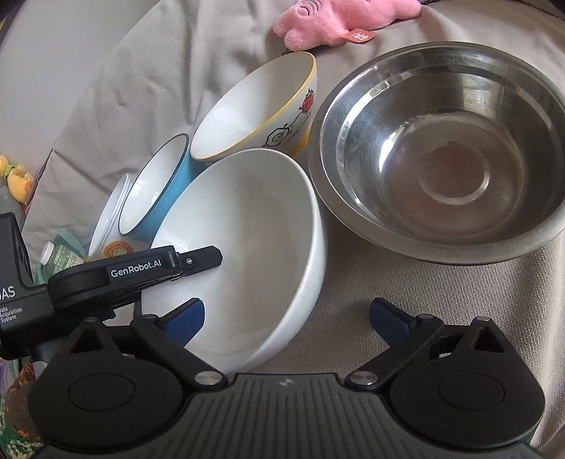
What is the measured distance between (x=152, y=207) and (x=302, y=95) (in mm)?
170

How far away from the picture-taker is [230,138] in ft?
0.91

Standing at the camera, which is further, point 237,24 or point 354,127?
point 237,24

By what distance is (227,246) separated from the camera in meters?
0.19

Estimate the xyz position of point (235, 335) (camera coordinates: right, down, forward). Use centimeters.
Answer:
(-3.2, 6.0, 15.4)

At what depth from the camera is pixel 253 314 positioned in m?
0.16

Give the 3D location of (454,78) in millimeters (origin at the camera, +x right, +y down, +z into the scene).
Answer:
(125, -119, 140)

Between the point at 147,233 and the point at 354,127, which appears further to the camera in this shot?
the point at 147,233

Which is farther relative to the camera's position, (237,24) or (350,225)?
(237,24)

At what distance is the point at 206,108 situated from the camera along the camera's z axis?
0.46 meters

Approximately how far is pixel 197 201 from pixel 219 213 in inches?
0.84

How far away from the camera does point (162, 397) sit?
4.6 centimetres

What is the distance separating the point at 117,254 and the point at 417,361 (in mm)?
388

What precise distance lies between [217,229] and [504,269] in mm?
197

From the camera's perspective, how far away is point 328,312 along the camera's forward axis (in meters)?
0.17

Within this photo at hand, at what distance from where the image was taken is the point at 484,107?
5.37 inches

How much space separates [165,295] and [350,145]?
16.7 centimetres

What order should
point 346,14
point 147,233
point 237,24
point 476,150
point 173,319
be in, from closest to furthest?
point 173,319 < point 476,150 < point 147,233 < point 346,14 < point 237,24

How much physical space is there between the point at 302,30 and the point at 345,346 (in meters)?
0.44

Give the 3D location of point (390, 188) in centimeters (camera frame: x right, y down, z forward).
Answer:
(7.2, -3.4, 17.2)

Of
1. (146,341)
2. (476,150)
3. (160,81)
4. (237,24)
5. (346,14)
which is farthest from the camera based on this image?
(160,81)

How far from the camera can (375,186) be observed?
16.9 cm

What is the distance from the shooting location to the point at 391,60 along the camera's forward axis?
154 mm
